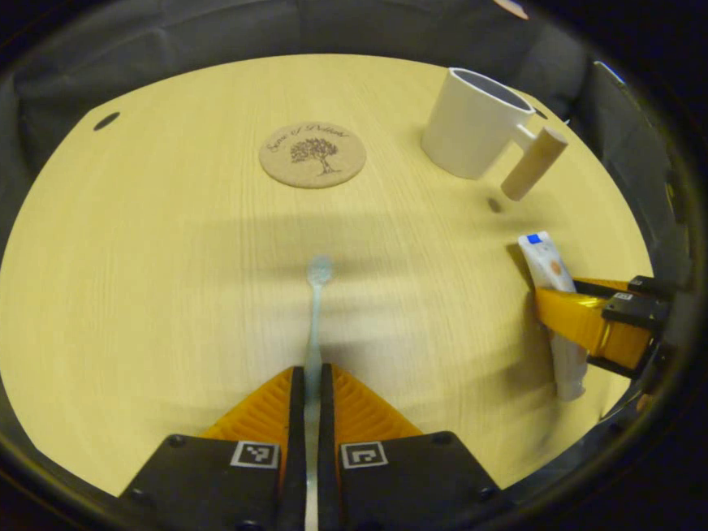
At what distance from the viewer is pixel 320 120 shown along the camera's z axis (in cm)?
23.2

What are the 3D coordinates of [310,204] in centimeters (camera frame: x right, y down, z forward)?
(-3.2, -5.3, 19.1)

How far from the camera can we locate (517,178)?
0.561 feet

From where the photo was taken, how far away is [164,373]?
12.6 centimetres

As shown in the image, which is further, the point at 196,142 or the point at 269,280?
the point at 196,142

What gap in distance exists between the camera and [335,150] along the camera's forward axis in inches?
8.31

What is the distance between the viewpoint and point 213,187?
18.3 centimetres

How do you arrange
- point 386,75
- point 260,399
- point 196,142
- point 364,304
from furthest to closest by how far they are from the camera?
point 386,75, point 196,142, point 364,304, point 260,399

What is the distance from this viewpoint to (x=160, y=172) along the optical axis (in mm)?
182

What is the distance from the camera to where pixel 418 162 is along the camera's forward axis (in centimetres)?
22.6

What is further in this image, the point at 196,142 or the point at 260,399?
the point at 196,142

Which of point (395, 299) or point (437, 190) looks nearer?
point (395, 299)

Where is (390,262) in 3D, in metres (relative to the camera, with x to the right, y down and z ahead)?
(0.026, -0.002, 0.183)

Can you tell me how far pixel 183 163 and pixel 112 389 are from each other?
0.238m

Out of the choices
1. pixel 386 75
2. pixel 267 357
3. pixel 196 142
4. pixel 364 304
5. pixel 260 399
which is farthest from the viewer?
pixel 386 75

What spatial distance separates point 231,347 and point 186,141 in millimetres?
237

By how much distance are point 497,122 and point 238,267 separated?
23.3 cm

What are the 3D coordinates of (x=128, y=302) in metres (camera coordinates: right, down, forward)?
(-0.166, 0.032, 0.138)

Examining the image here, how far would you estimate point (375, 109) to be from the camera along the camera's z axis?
255 millimetres

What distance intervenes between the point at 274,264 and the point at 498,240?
7.51 inches

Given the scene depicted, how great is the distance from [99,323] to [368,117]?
0.347 metres

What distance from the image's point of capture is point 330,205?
0.193 m

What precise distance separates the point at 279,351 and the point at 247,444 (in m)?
0.088
